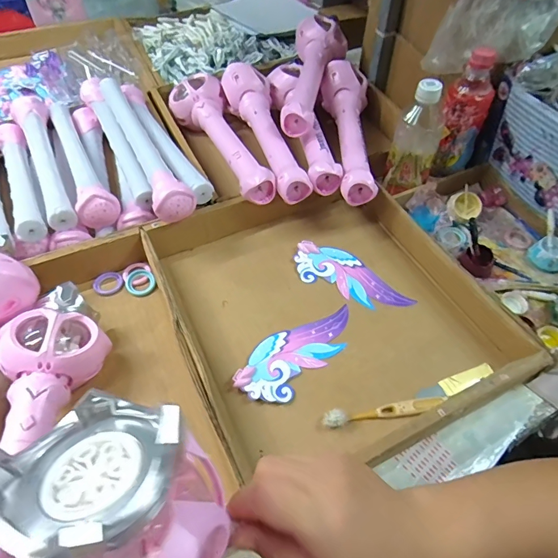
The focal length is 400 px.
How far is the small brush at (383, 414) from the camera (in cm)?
43.3
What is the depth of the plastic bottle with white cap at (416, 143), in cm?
59.2
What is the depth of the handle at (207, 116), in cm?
64.8
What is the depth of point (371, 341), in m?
0.471
